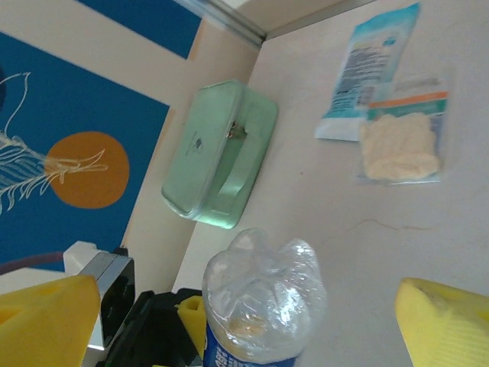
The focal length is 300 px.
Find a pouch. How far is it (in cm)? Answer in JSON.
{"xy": [221, 153], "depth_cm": 48.3}
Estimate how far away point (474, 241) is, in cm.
24.2
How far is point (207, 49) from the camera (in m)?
0.67
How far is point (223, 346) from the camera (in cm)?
15.1
